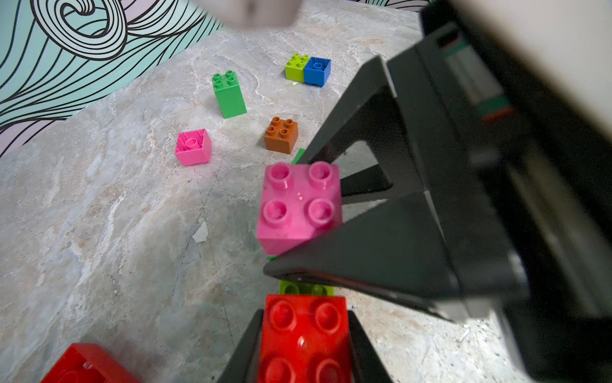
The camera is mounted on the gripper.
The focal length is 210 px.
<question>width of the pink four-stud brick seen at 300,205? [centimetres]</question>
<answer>approximately 3.0 centimetres</answer>
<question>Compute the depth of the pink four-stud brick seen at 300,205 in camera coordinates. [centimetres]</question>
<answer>approximately 8.1 centimetres</answer>
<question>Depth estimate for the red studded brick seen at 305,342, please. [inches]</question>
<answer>approximately 2.9 inches</answer>
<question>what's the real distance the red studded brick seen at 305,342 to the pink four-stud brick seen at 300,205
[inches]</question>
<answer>approximately 1.8 inches</answer>
